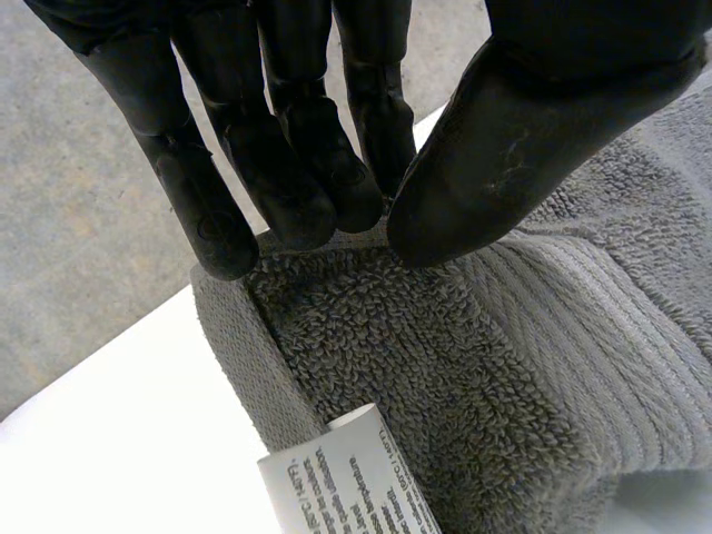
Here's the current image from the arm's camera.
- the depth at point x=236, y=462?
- Roughly 13.2 inches.
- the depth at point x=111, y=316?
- Roughly 23.5 inches.
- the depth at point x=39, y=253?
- Roughly 21.4 inches.
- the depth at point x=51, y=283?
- Roughly 21.9 inches.
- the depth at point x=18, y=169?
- Roughly 20.3 inches.
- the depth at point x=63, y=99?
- Roughly 20.5 inches.
